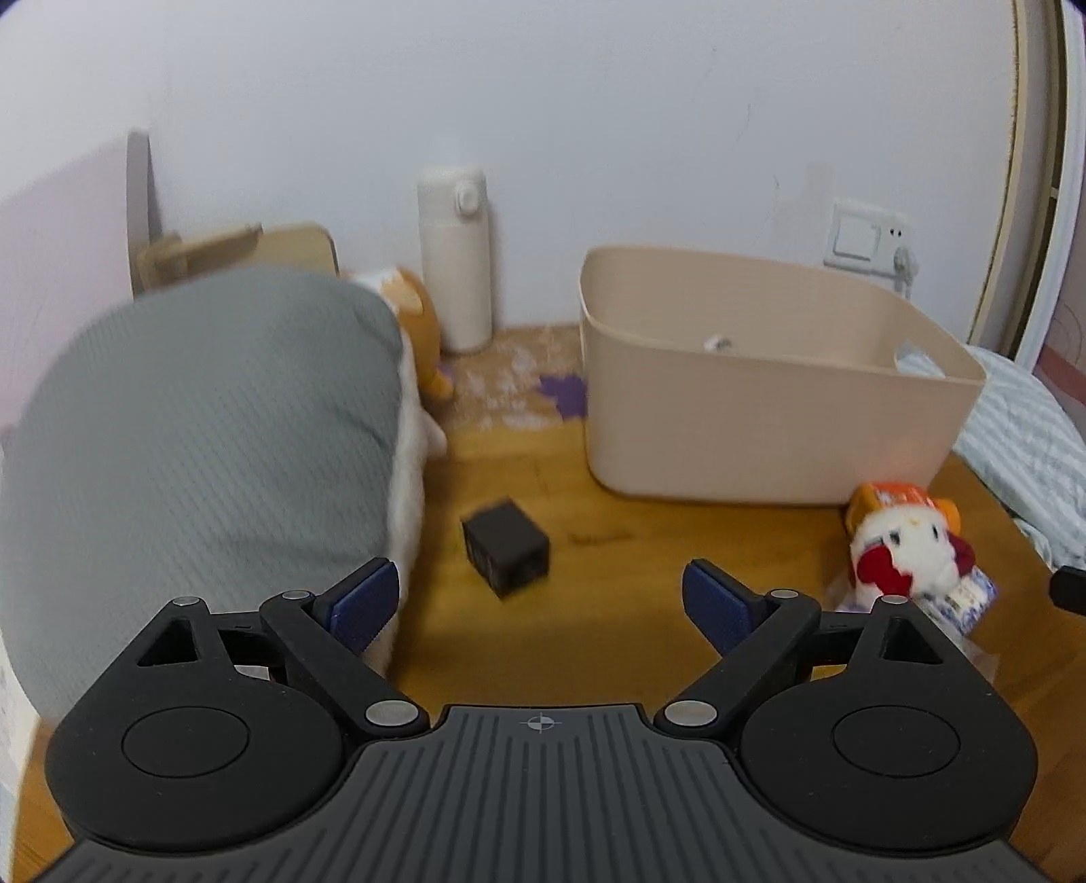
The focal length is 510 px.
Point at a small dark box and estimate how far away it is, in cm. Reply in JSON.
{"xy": [506, 546], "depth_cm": 25.8}
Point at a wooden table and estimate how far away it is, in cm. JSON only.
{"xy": [611, 591], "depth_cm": 27.3}
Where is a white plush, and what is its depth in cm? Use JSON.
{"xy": [903, 549], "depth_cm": 21.0}
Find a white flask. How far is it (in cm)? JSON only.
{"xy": [455, 262], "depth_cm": 43.9}
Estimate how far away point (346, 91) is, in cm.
37.4
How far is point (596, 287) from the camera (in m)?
0.405
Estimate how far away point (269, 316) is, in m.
0.226
